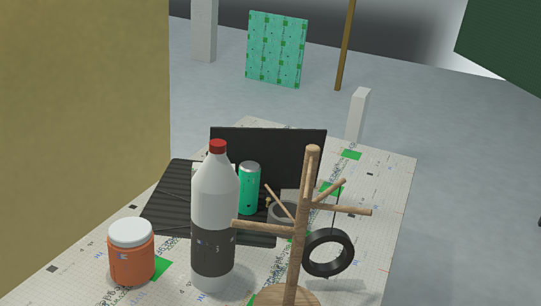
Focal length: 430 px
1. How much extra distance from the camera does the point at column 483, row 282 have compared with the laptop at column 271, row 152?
About 72.3 cm
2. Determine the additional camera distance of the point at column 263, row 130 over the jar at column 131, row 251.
About 29.5 cm
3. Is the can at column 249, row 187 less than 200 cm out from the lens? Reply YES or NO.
YES
